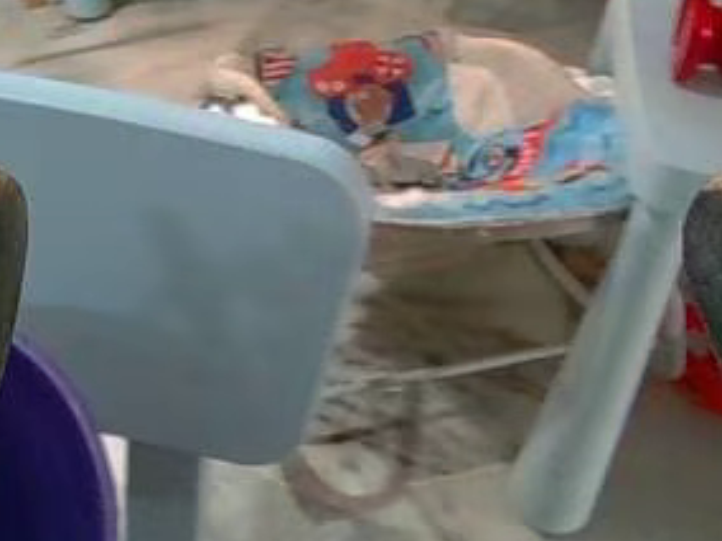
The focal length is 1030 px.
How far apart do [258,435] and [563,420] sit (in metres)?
0.51

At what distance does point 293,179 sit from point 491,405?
76.1cm

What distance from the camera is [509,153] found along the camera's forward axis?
1159 mm

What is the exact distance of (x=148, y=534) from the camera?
0.60 m

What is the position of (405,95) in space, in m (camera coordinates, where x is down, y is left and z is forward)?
(-0.230, -0.056, 1.339)

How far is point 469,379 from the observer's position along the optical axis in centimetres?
121.3

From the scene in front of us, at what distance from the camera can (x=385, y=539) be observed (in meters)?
1.06

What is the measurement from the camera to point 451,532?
106.9cm

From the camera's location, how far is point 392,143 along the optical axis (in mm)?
1309

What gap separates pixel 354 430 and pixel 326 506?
0.332 ft

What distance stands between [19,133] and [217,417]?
17.6cm

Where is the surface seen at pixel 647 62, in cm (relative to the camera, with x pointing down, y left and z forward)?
(-17.9, -24.2, 89.0)

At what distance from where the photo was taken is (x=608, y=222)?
2.829 feet

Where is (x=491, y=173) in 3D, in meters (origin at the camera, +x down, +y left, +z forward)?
(-0.111, -0.144, 1.174)

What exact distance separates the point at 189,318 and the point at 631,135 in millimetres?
468

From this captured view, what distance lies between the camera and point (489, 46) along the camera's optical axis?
1301 millimetres

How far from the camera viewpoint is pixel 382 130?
1.33 meters
